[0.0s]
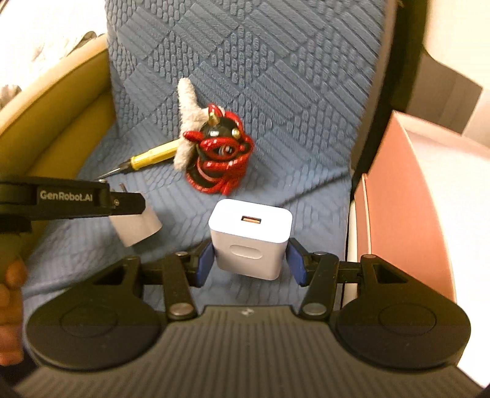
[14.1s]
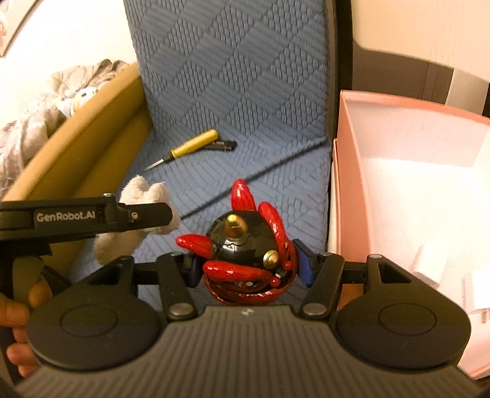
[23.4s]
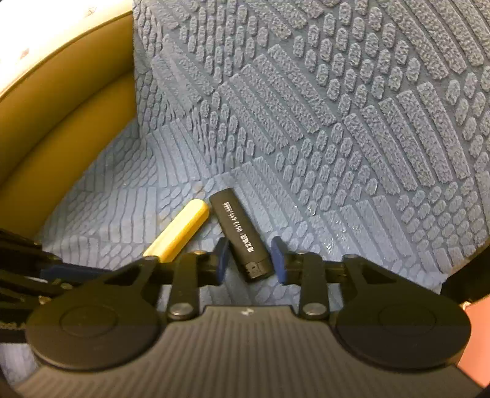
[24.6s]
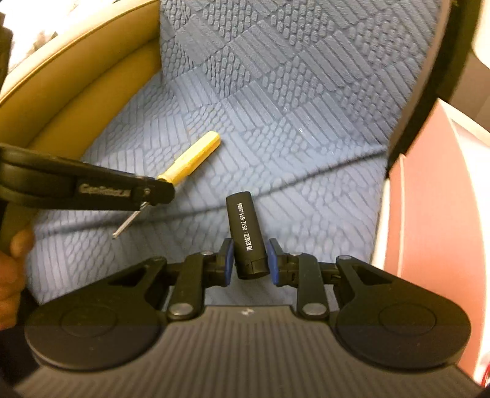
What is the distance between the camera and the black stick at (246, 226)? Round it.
around 6 inches
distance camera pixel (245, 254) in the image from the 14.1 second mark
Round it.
around 4 inches
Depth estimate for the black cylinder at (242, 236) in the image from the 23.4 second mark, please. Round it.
around 5 inches
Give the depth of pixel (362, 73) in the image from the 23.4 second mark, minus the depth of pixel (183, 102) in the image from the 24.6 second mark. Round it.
-8 inches
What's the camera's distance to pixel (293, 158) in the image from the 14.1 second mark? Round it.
around 14 inches
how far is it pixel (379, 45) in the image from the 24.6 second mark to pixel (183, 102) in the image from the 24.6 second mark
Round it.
around 10 inches
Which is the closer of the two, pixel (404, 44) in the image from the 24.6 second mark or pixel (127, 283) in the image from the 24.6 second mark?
pixel (127, 283) in the image from the 24.6 second mark
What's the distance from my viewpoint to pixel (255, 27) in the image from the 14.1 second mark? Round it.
around 10 inches
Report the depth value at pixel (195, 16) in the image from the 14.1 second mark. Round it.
around 11 inches
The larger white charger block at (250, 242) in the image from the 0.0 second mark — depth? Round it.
around 4 inches
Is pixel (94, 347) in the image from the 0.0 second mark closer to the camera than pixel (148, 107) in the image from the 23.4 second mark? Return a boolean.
true
